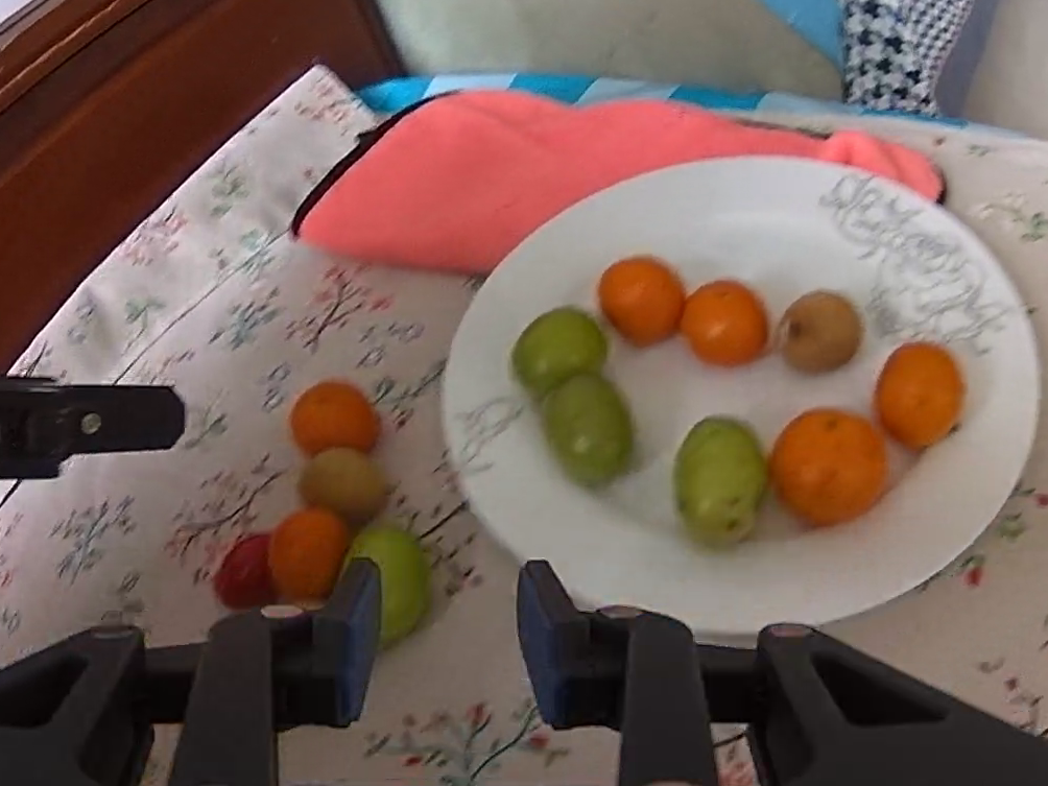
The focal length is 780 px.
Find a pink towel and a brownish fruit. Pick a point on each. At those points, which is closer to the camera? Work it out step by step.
Pink towel: at (557, 174), depth ≈ 33.2 cm
Brownish fruit: at (346, 482), depth ≈ 25.9 cm
Depths: 25.9 < 33.2
Answer: brownish fruit
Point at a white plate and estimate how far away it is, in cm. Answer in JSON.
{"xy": [965, 487], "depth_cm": 18.4}
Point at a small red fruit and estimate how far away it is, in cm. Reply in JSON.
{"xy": [244, 573], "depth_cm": 25.5}
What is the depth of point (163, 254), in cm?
42.1
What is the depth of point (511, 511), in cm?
23.5
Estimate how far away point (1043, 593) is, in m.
0.165
